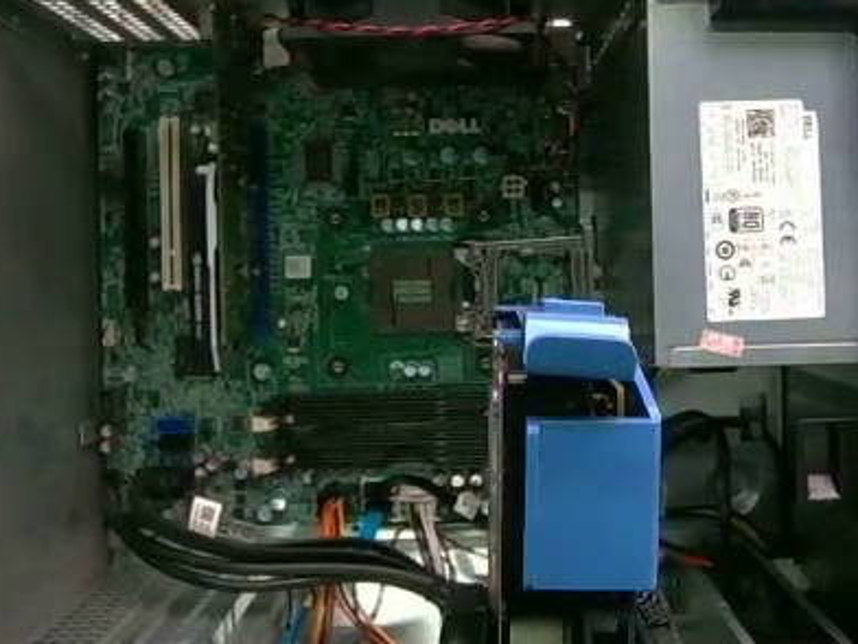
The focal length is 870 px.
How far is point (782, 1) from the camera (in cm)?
29.8
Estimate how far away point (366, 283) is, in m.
0.440
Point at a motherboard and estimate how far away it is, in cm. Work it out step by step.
Pixel: (318, 242)
Opposite edges: (102, 288), (590, 282)
Apparent size = sqrt((590 - 102)^2 + (288 - 282)^2) = 488 px
Actual size ≈ 24.5 cm
Distance = focal length * actual size / apparent size = 870 * 24.5 / 488 = 43.7 cm
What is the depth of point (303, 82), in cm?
43.9
